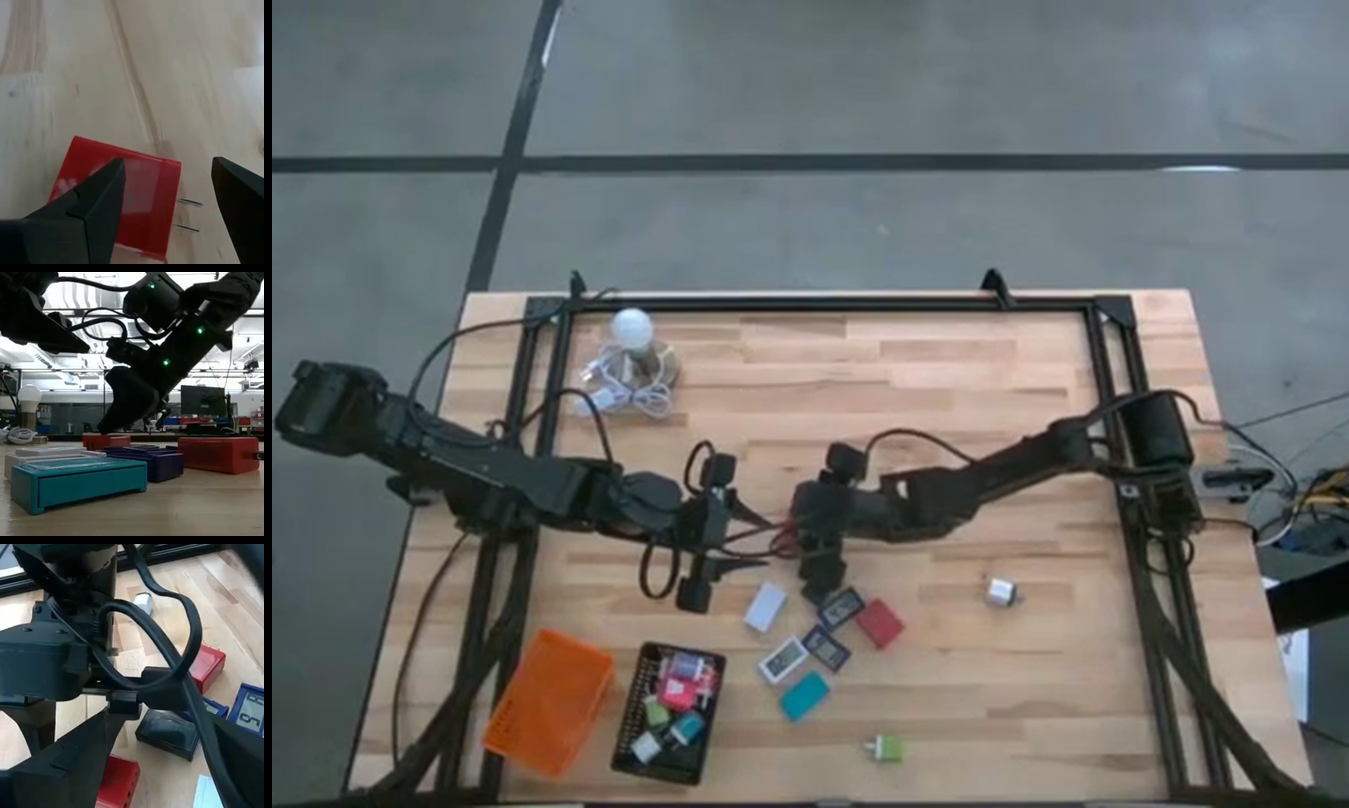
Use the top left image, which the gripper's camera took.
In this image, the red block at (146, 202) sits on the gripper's left.
